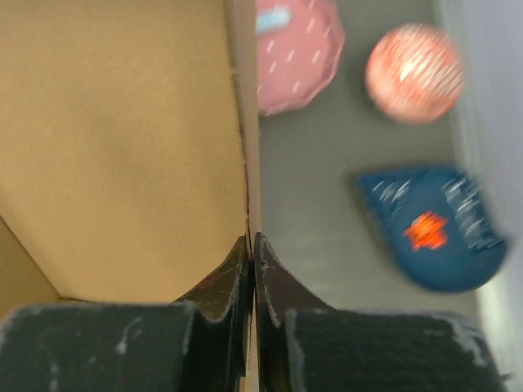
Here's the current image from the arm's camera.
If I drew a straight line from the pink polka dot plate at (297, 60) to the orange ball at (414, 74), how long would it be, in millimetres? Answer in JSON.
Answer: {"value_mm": 149}
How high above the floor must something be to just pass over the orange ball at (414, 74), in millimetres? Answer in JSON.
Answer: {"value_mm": 57}
